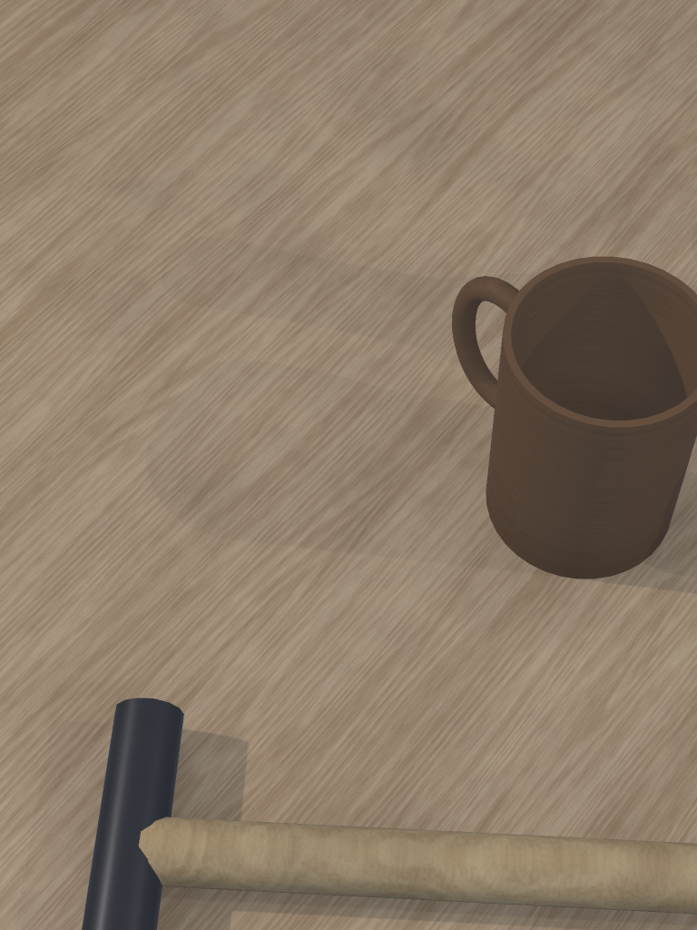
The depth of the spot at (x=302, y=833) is 557 millimetres.
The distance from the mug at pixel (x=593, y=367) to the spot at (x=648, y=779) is 172 millimetres.
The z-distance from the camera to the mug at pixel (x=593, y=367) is 645 millimetres.
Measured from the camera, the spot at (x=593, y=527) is 605 millimetres away.
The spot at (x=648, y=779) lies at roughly 591 millimetres from the camera.
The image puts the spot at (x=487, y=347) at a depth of 707 millimetres.
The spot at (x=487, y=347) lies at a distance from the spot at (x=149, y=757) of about 254 millimetres.
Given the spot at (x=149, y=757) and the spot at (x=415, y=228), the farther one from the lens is the spot at (x=415, y=228).
